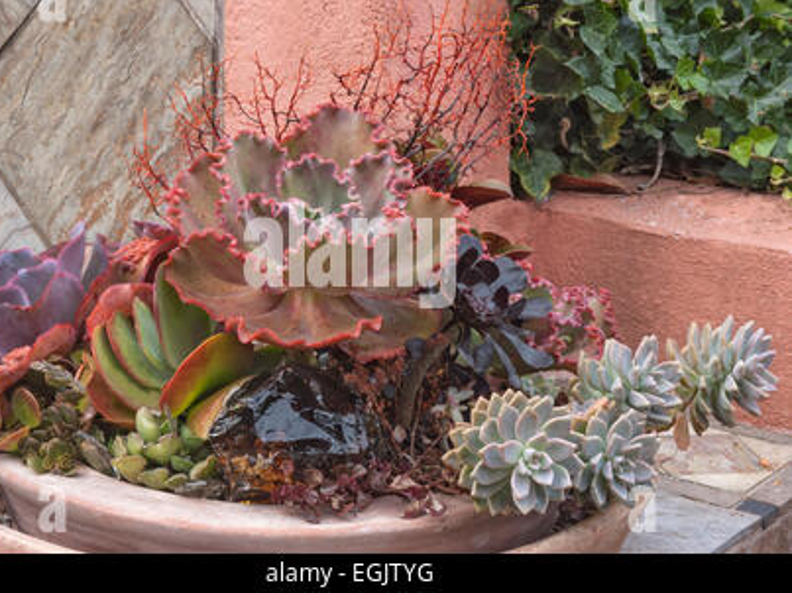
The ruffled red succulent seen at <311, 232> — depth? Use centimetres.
about 117.1 cm
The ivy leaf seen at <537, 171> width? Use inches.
about 2.0 in
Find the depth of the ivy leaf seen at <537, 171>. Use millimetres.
about 1783 mm
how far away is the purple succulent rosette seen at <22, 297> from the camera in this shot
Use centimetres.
about 131.7 cm
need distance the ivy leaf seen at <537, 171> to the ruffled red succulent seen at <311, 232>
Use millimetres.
about 657 mm
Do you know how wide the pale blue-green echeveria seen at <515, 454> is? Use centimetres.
about 8.9 cm
